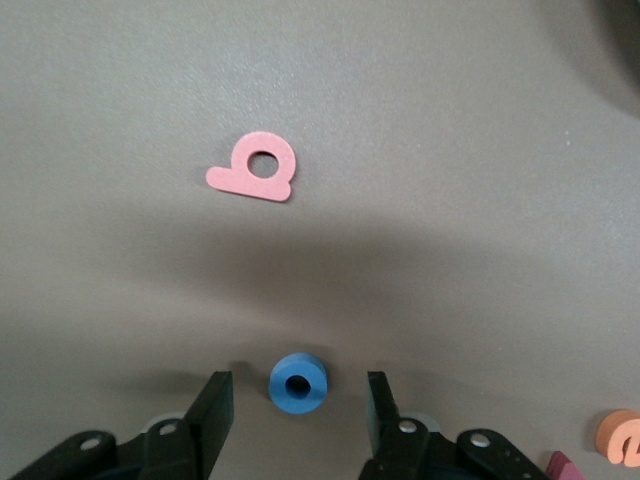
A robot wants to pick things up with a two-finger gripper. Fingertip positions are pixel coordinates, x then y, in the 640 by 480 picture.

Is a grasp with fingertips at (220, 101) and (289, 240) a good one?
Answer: Yes

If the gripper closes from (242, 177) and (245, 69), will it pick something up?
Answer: No

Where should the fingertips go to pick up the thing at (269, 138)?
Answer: [[249, 223], [258, 103]]

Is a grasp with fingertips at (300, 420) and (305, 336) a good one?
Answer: Yes

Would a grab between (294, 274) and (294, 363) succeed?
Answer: No

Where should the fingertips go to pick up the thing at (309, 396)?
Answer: [[244, 379], [351, 378]]

